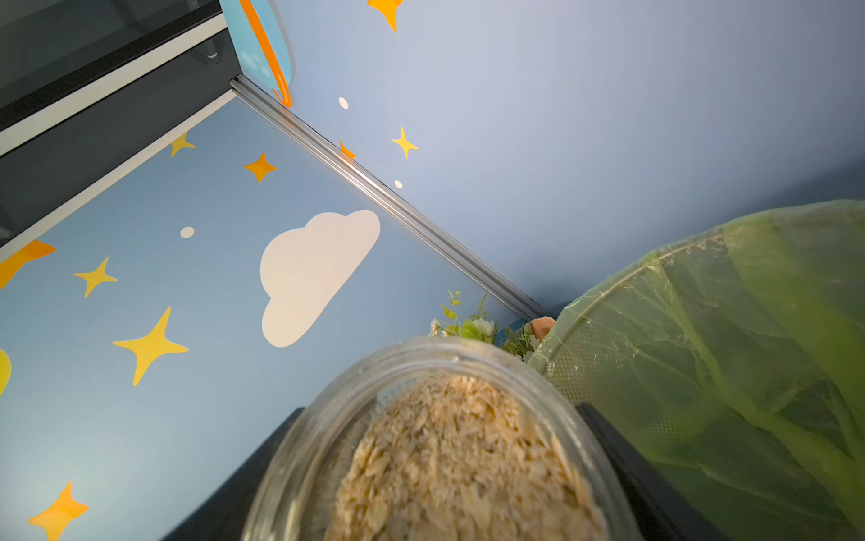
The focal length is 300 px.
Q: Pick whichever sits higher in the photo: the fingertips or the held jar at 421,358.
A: The held jar at 421,358.
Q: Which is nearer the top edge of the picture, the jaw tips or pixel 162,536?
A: The jaw tips.
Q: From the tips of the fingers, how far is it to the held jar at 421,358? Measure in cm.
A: ~2.7 centimeters.
